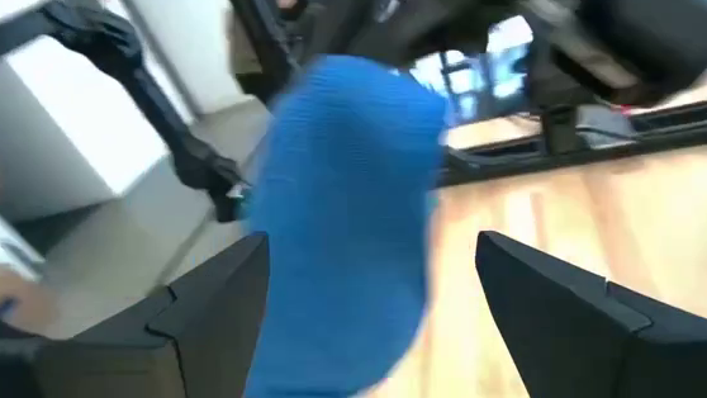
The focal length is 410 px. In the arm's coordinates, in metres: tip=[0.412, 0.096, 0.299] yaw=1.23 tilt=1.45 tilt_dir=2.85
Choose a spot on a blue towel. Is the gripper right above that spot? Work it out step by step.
Blue towel: pixel (349, 169)
Going straight down, the gripper lands: below the picture
Offset right in the picture ~ -0.006 m
Offset up in the picture ~ 0.028 m
Picture right, in the arm's axes = (cos(yaw), sin(yaw)) = (cos(1.23), sin(1.23)) = (0.334, 0.942)
Picture up, in the arm's axes = (-sin(yaw), cos(yaw)) = (-0.942, 0.334)
Move = offset right * picture right + offset up * picture up = -0.006 * (0.334, 0.942) + 0.028 * (-0.942, 0.334) = (-0.028, 0.004) m
Target = tip + move = (0.412, 0.096) + (-0.028, 0.004) = (0.384, 0.100) m
Distance to move = sqrt((-0.028)**2 + 0.004**2) = 0.028 m
Lined up (within 0.02 m)? 0.028 >= 0.02, so no
